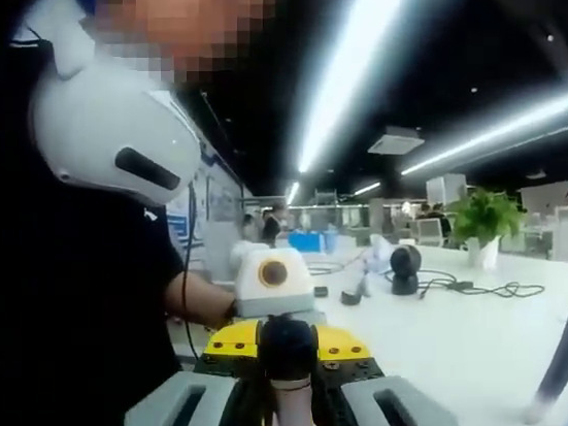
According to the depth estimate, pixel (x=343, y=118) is 3.16 m from the camera.
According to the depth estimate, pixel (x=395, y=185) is 4.84 m from the camera.
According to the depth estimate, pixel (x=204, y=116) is 2.85 m from the camera.
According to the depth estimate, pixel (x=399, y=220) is 4.49 m from the camera.
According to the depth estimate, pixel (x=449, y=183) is 3.67 m from the camera.
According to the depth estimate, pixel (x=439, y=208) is 3.00 m from the camera.
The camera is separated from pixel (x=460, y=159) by 3.44 m.
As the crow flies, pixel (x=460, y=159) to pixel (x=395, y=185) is 1.80 m.
